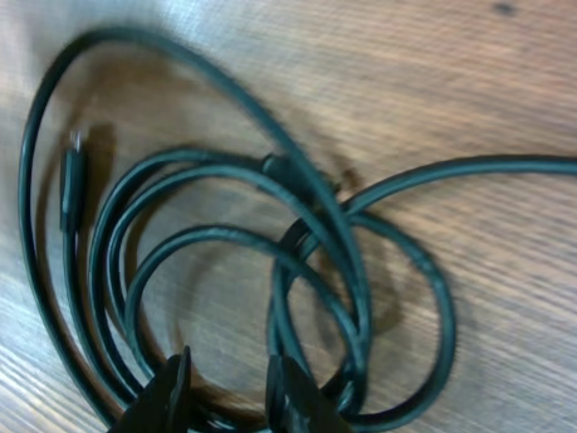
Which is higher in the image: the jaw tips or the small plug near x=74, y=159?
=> the small plug near x=74, y=159
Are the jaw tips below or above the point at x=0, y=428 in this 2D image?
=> above
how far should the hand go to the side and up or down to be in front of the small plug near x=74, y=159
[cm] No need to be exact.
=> 7 left, 2 up
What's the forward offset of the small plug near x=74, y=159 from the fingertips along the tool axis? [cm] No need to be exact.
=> 10
